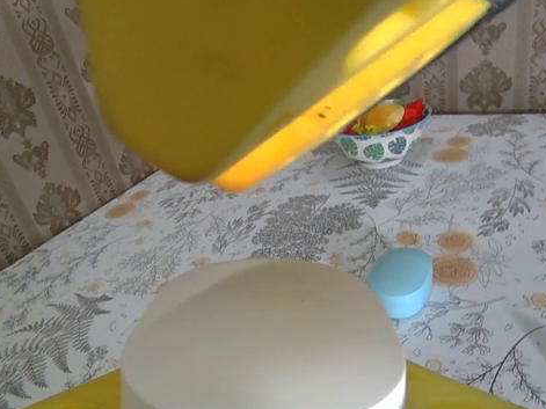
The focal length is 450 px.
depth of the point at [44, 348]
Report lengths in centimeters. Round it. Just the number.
36
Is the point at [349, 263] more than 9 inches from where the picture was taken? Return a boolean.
True
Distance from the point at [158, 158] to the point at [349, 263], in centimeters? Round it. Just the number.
35
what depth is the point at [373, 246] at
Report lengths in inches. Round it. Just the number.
16
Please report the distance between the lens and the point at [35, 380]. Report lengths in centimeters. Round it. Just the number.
33
